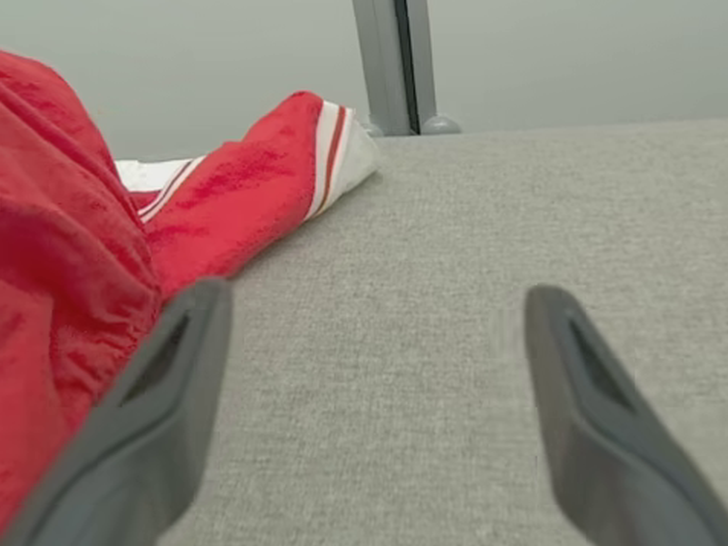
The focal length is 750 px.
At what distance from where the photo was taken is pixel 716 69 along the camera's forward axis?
0.63 meters

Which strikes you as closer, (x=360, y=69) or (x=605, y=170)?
(x=605, y=170)

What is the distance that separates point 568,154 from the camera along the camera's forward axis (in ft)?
1.21

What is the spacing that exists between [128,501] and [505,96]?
2.131 feet

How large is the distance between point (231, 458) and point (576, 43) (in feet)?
1.76

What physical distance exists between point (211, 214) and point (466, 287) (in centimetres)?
10.7

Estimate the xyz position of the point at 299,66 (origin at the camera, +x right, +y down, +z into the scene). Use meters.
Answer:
(-0.059, -0.192, 0.692)

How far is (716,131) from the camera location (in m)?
0.37

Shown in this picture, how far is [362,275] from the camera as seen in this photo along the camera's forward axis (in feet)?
0.95

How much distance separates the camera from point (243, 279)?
0.970 feet

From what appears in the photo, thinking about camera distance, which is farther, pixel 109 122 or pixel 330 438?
pixel 109 122

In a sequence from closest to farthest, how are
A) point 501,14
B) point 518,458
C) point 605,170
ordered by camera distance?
point 518,458 < point 605,170 < point 501,14

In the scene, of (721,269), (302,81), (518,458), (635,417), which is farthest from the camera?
(302,81)

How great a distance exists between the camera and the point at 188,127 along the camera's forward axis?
74.9cm

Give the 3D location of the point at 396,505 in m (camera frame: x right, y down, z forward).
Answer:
(0.009, 0.062, 0.201)

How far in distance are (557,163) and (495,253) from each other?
91mm

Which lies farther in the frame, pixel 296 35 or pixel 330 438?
pixel 296 35

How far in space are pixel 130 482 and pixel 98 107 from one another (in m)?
0.74

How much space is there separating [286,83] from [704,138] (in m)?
0.43

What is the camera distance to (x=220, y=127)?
0.74 m

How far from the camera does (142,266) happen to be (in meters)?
0.27

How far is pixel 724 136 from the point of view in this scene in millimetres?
368

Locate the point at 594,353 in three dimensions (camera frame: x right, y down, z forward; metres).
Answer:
(0.029, 0.010, 0.092)
